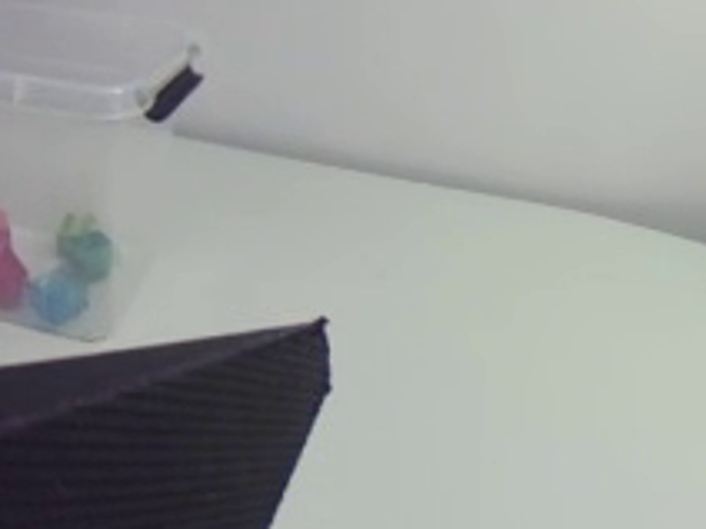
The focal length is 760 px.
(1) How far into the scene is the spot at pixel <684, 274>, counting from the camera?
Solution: around 68.6 cm
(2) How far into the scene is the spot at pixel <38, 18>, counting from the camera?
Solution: around 54.8 cm
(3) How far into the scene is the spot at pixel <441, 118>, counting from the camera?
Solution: around 80.1 cm
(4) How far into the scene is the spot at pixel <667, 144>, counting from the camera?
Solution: around 77.3 cm
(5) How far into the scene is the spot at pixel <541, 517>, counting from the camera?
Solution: around 39.6 cm
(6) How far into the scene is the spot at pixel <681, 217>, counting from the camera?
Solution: around 81.2 cm
